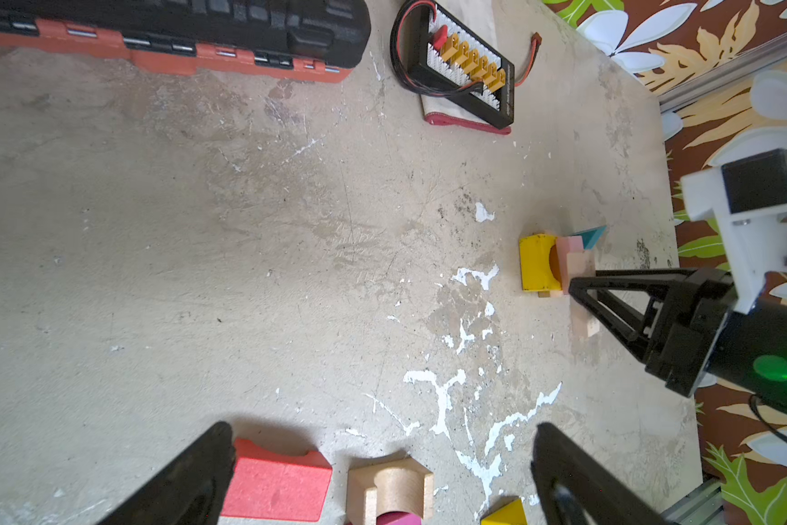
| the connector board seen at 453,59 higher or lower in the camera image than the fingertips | higher |
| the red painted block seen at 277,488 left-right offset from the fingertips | 6.1 cm left |
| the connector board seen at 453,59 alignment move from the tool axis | 7.2 cm right, 12.4 cm up |
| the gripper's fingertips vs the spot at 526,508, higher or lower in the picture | higher |
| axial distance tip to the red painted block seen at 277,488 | 4.7 cm |
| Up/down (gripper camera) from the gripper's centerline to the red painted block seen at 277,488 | down |
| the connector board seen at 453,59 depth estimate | 29.6 cm |
